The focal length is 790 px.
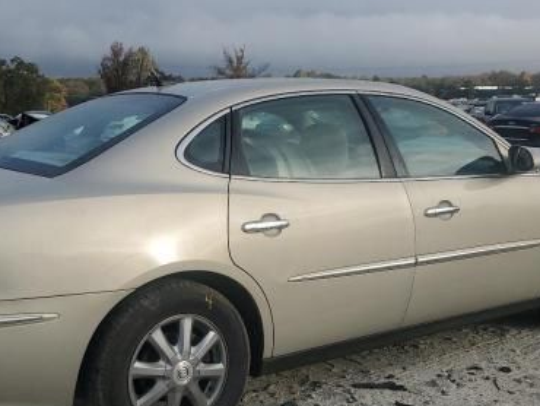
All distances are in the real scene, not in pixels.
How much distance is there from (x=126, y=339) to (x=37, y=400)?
1.35 feet

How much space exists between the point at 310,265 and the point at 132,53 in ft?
103

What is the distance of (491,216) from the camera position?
14.0ft

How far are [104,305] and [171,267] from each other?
1.00 feet

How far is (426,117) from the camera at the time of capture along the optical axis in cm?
430

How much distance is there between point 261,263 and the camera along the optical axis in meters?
3.35

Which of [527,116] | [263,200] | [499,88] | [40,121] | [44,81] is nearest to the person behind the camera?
[263,200]

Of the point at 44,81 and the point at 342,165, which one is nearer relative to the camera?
the point at 342,165

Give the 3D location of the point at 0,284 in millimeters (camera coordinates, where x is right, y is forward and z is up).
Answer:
(-956, 2766, -287)

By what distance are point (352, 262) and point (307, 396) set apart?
0.74 meters

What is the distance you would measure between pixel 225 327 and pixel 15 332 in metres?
0.87

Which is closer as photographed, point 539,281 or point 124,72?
point 539,281

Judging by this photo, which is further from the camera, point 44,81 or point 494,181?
point 44,81

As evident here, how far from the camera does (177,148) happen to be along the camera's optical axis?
11.0 ft

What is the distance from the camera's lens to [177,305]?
3.10 metres

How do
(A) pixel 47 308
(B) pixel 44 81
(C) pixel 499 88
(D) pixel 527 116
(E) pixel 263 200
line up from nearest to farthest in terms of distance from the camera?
(A) pixel 47 308 → (E) pixel 263 200 → (D) pixel 527 116 → (B) pixel 44 81 → (C) pixel 499 88

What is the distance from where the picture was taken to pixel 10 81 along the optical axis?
91.5 feet

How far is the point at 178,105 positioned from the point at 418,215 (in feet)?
4.21

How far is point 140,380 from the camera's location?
10.2ft

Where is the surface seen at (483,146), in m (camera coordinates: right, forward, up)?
(1.17, 4.45, 0.30)

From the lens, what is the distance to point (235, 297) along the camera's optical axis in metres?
3.38

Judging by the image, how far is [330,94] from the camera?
3978 mm

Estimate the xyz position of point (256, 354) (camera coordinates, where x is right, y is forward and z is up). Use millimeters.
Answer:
(-62, 3511, -674)
